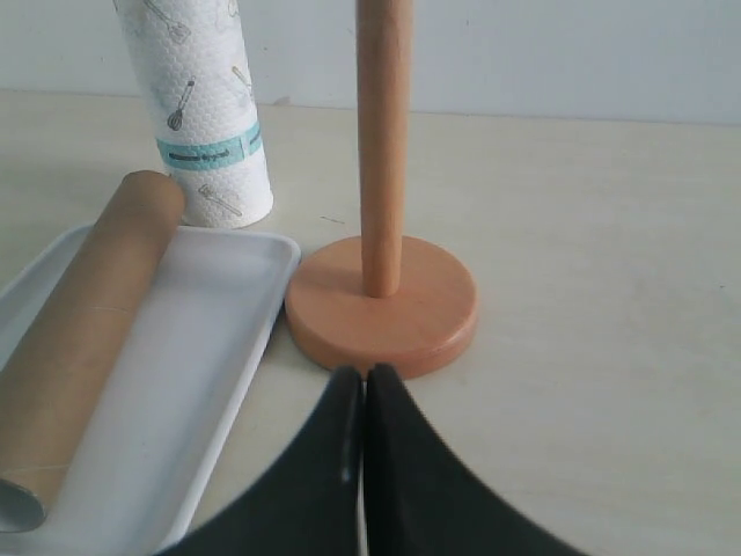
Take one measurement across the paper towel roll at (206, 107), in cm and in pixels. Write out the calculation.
Actual size ≈ 7.3 cm
Endpoints: (153, 118), (254, 99)
Size in the image = √((254 - 153)² + (118 - 99)²) = 103 px
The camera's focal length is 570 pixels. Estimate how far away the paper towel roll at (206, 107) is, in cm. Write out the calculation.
Depth = focal length · actual size / size in the image = 570 · 7.3 / 103 = 40.4 cm
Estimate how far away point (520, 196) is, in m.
0.509
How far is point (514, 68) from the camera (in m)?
0.617
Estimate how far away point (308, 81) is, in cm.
66.9
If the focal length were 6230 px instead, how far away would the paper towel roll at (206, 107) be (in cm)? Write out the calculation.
Depth = focal length · actual size / size in the image = 6230 · 7.3 / 103 = 441.5 cm
